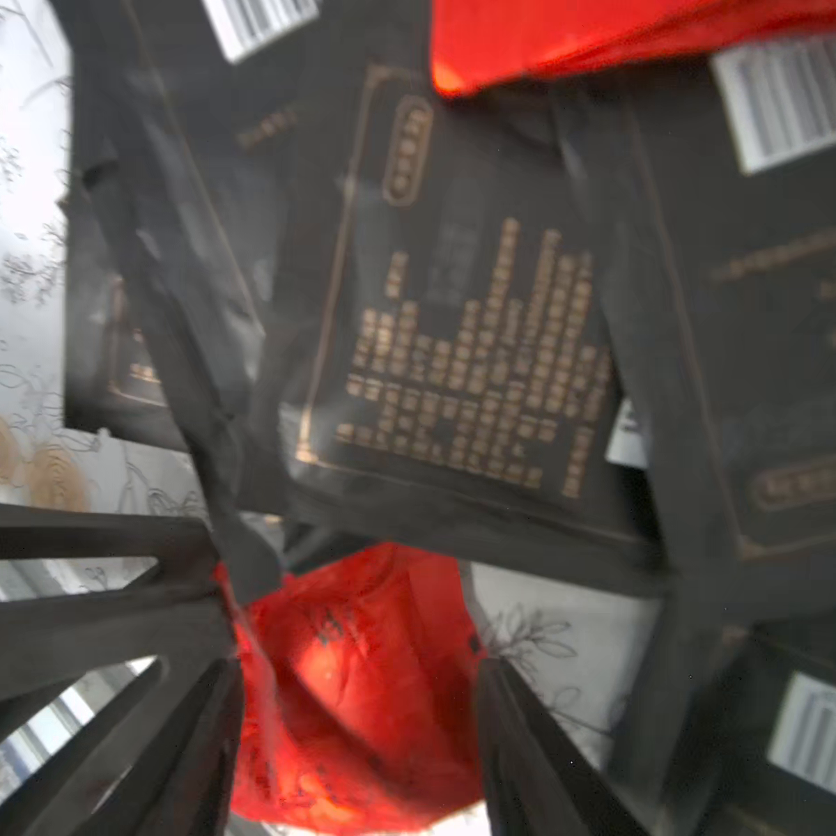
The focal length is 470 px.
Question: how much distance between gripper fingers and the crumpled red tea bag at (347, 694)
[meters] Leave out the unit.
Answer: 0.012

